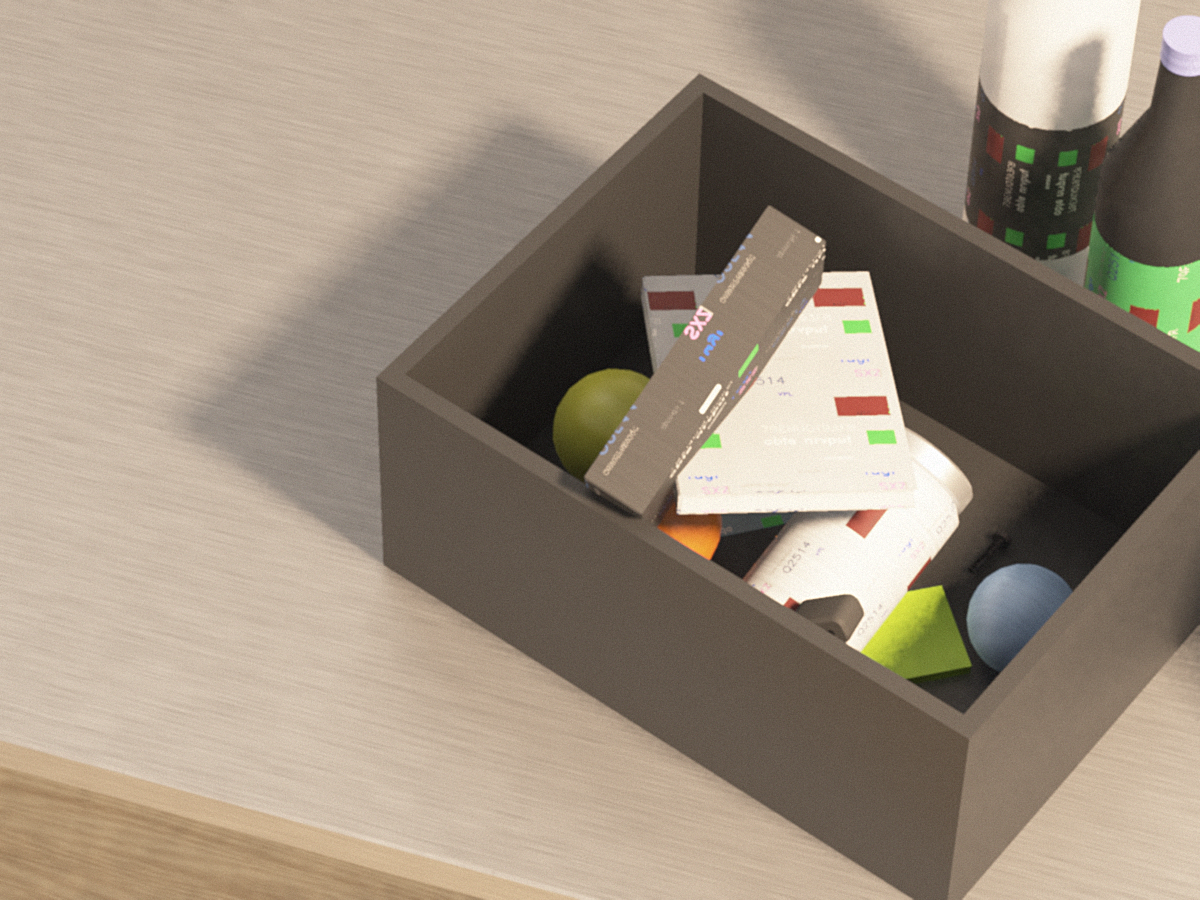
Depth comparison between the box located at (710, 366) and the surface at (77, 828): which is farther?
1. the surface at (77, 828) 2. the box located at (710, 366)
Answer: 1
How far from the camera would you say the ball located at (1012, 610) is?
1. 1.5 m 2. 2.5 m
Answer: 2
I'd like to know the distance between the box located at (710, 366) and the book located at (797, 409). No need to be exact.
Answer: 0.1 m
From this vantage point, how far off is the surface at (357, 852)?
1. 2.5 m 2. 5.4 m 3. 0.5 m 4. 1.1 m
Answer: 1
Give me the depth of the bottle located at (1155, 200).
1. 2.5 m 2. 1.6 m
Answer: 1
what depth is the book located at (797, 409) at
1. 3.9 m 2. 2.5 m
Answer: 2
